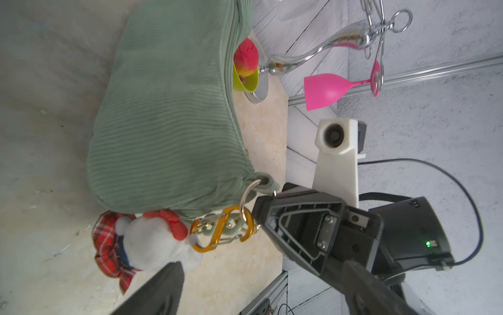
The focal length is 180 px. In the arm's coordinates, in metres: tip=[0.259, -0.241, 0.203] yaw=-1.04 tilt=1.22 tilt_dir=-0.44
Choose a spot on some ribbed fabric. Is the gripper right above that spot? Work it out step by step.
Ribbed fabric: pixel (168, 159)
Going straight down, the gripper lands at: (169, 249)
Offset right in the image ≈ 0.003 m
Offset up in the image ≈ 0.060 m
Image right, in the arm's axes = (cos(yaw), sin(yaw)) = (cos(-1.04), sin(-1.04)) = (0.506, -0.862)
Image up, in the arm's axes = (-sin(yaw), cos(yaw)) = (0.862, 0.506)
Move = offset right * image right + offset up * image up = 0.003 * (0.506, -0.862) + 0.060 * (0.862, 0.506) = (0.053, 0.028) m
Goal = tip + move = (0.259, -0.241) + (0.053, 0.028) = (0.312, -0.213) m
Length of the move = sqrt(0.053^2 + 0.028^2) = 0.060 m
Lined up (within 0.02 m)? 0.060 >= 0.02, so no
